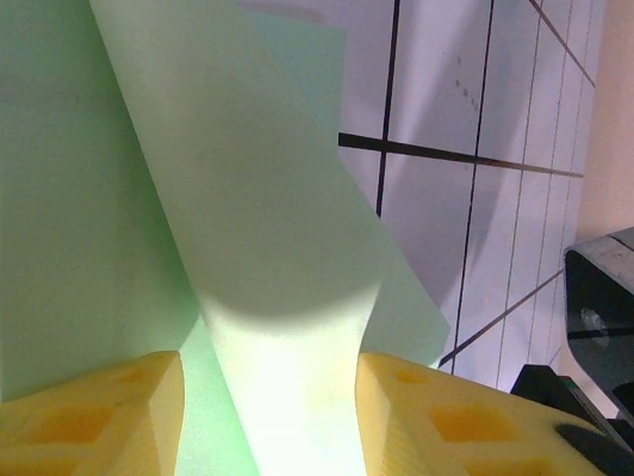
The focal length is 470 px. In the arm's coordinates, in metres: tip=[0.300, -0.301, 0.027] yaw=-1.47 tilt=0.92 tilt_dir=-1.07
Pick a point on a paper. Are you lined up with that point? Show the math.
Paper: pixel (49, 277)
Going straight down, the gripper lands at: (234, 361)
Gap right in the image ≈ -0.033 m
Gap up in the image ≈ 0.024 m
Image right, in the arm's axes = (cos(yaw), sin(yaw)) = (cos(-1.47), sin(-1.47)) = (0.101, -0.995)
Image up, in the arm's axes = (-sin(yaw), cos(yaw)) = (0.995, 0.101)
Move = gap right × image right + gap up × image up = -0.033 × (0.101, -0.995) + 0.024 × (0.995, 0.101) = (0.021, 0.035) m
Goal = tip + move = (0.300, -0.301) + (0.021, 0.035) = (0.321, -0.266) m
Distance to move = √(0.021² + 0.035²) = 0.041 m
Lined up (within 0.02 m)? 0.041 ≥ 0.02, so no
